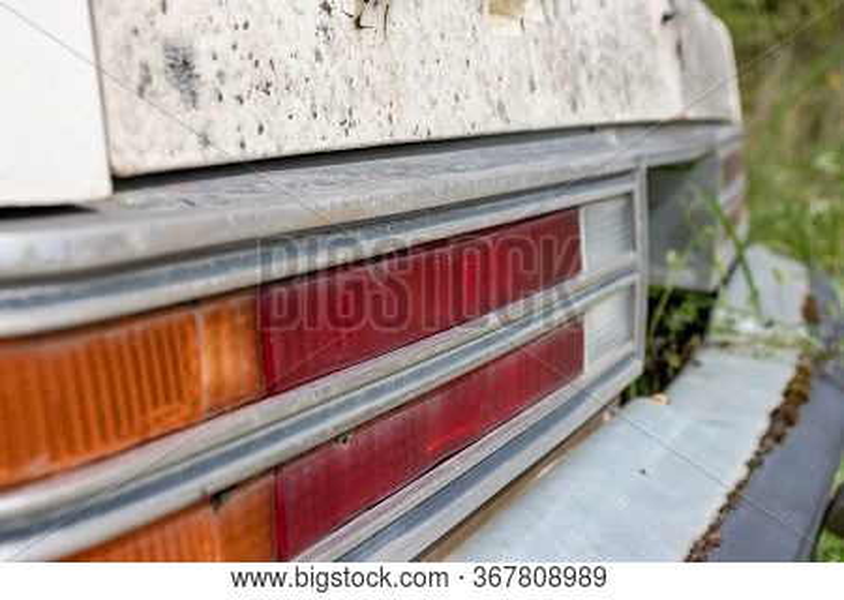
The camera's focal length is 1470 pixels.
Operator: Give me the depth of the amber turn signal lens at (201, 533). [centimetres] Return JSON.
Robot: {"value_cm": 49.3}
